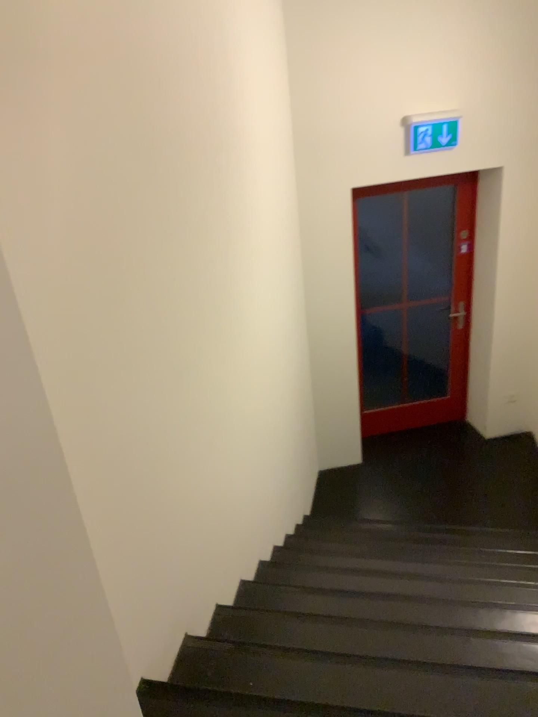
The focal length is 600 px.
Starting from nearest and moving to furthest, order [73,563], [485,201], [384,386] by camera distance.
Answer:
[73,563] < [485,201] < [384,386]

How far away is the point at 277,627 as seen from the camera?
190cm

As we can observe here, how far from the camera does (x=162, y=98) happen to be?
166 centimetres

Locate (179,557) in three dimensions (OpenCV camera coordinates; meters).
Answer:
(-0.26, 0.61, 1.75)

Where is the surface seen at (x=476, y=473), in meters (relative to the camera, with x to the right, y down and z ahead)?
(1.53, 0.90, 4.38)

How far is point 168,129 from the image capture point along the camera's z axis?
169cm

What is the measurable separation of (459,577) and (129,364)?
1854 mm

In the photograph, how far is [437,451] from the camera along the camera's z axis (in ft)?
15.5

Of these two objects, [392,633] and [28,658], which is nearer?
[28,658]

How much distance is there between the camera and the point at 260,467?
2842 mm

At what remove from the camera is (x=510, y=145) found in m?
3.85

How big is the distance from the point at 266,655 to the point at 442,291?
3492mm

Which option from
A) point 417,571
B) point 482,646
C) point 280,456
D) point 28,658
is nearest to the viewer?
point 28,658

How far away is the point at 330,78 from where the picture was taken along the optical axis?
3.51 m

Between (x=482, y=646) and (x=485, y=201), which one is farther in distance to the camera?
(x=485, y=201)

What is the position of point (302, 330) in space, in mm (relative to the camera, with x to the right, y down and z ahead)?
(231, -134, 3967)

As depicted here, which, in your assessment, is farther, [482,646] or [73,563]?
[482,646]

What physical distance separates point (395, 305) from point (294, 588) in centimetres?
281

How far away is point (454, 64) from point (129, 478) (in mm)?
3314

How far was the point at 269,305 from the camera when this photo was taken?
9.91 ft

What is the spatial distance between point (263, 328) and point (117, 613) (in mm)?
1702

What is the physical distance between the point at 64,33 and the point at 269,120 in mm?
2098

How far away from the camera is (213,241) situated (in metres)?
2.08
